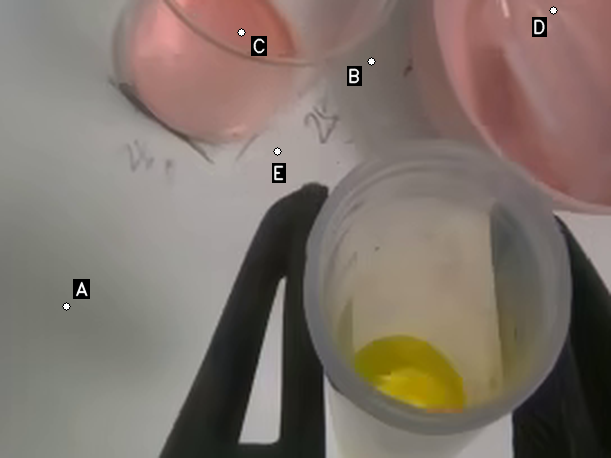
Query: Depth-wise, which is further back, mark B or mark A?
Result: Mark B
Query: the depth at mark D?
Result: 13.3 inches
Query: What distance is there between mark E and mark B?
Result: 2.4 inches
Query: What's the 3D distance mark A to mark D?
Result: 9.9 inches
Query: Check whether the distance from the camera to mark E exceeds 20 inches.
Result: No
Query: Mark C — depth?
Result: 12.2 inches
